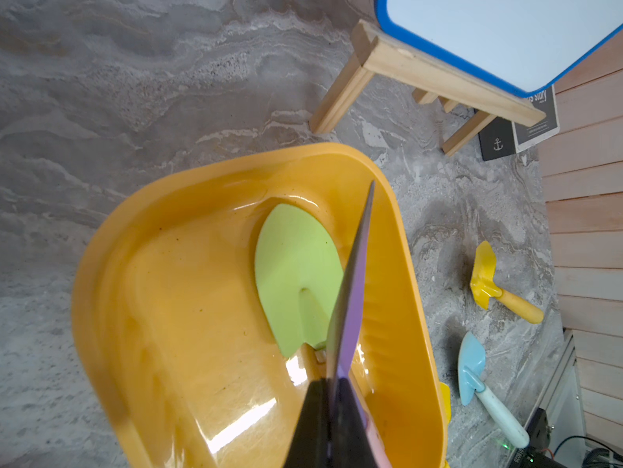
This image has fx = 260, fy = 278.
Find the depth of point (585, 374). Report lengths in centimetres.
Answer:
That's 55.7 centimetres.
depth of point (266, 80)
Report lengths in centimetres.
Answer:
Its depth is about 19.3 centimetres.
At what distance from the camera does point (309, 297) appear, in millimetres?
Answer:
Approximately 196 millimetres.
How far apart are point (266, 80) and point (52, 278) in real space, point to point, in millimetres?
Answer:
Roughly 164 millimetres in a straight line.
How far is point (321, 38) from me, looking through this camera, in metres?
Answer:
The depth is 0.218 metres.
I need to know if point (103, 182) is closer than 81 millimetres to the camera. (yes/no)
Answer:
no
